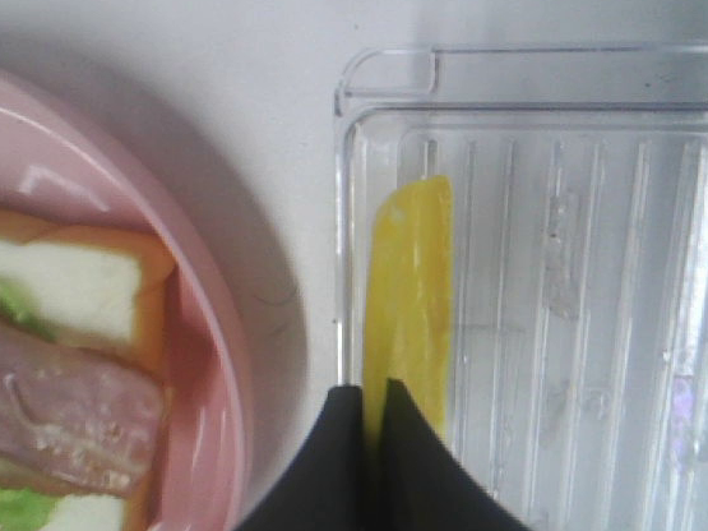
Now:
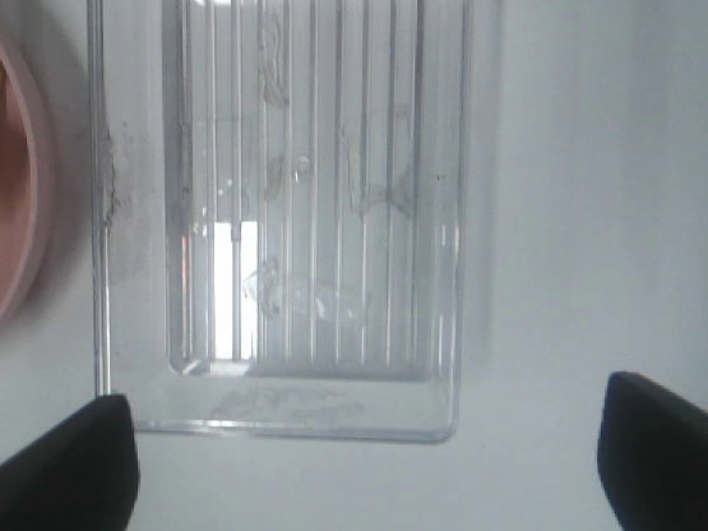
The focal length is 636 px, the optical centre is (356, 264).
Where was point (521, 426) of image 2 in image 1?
out of view
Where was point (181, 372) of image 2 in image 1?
out of view
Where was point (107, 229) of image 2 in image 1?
hidden
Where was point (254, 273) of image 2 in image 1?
out of view
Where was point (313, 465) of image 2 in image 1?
out of view
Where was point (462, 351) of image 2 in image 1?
out of view
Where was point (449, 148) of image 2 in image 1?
out of view
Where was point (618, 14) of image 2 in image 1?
out of view
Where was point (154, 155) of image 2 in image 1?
hidden
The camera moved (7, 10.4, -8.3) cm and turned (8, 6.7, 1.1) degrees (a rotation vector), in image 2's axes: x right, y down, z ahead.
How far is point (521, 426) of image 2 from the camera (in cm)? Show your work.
In image 1: out of view, so can't triangulate
Estimated depth ≈ 26.8 cm
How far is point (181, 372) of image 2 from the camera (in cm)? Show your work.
In image 1: out of view, so can't triangulate
Estimated depth ≈ 27.9 cm
